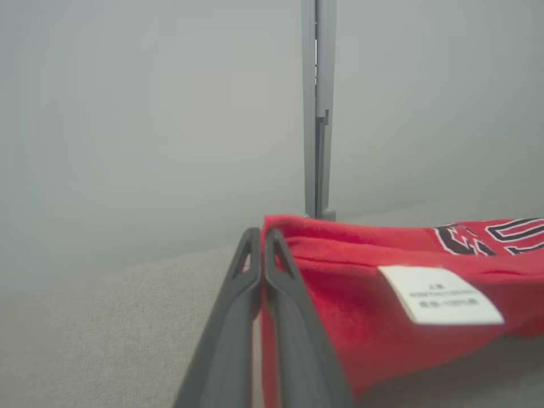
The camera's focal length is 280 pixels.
Query: Tell me the distance between the camera and the surface at (171, 302). Measure in centimeters.
Result: It's about 30.6 cm away.
Query: How far would I have to move to get from the surface at (162, 223) to the surface at (26, 132) in a straight line? Measure in centimeters.
Result: Estimated: 30.5 cm.
Query: Distance of the surface at (120, 120) from the lens? Measure in centimeters.
Result: Roughly 54.2 cm.
Query: Judge whether the surface at (162, 223) lies more than 50 cm away from the camera.
Result: yes
Query: What depth does the camera see the surface at (110, 34) at? Measure in centimeters.
Result: It's about 48.5 cm away.
